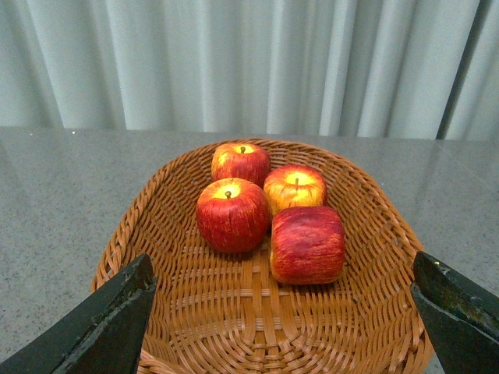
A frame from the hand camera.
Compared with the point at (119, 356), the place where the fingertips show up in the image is higher.
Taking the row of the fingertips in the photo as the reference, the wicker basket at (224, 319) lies below it.
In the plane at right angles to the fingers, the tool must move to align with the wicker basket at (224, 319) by 1.1 inches left and 5.6 inches down.
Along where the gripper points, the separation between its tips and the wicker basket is 3.4 inches.
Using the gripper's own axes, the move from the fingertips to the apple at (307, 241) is 1.5 inches right, 3.4 inches down and 4.5 inches forward.
